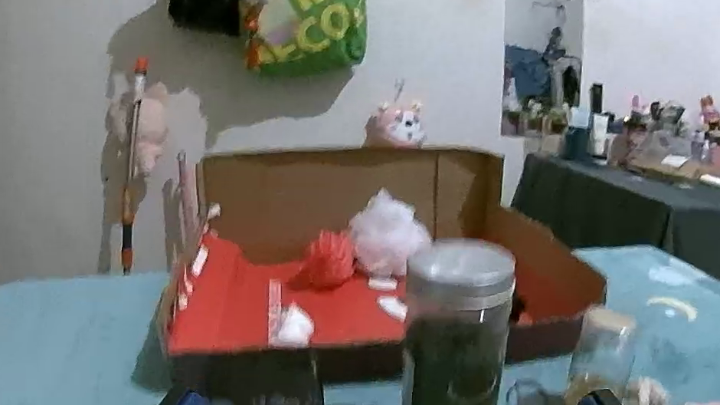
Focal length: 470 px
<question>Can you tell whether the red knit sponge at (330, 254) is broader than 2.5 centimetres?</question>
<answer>Yes</answer>
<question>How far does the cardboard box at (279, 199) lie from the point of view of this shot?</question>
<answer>54.5 centimetres</answer>
